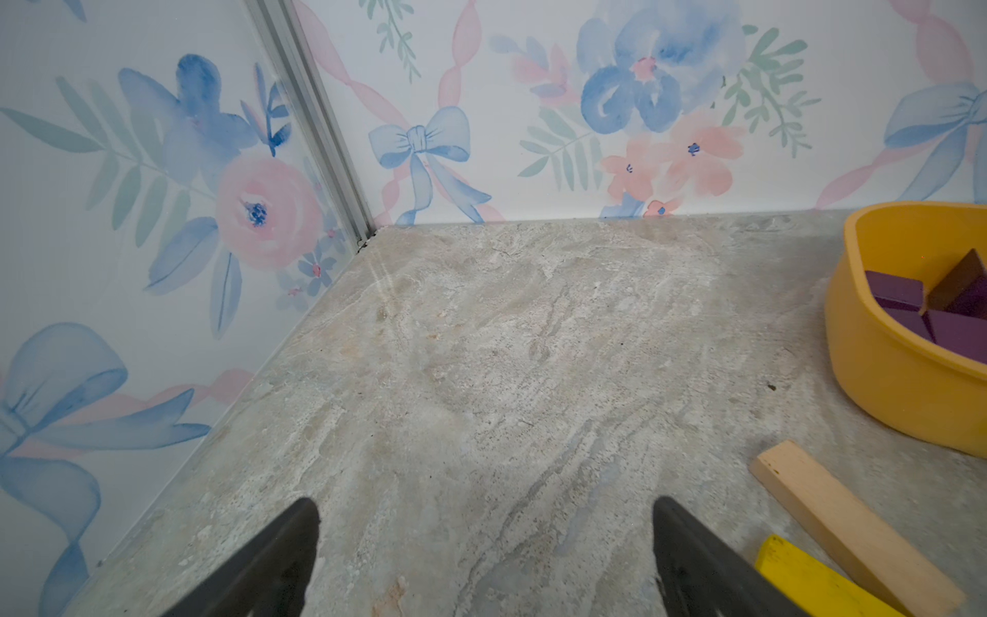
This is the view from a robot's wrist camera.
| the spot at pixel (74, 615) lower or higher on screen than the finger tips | lower |
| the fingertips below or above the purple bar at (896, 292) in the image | below |
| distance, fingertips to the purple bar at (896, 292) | 31 cm |
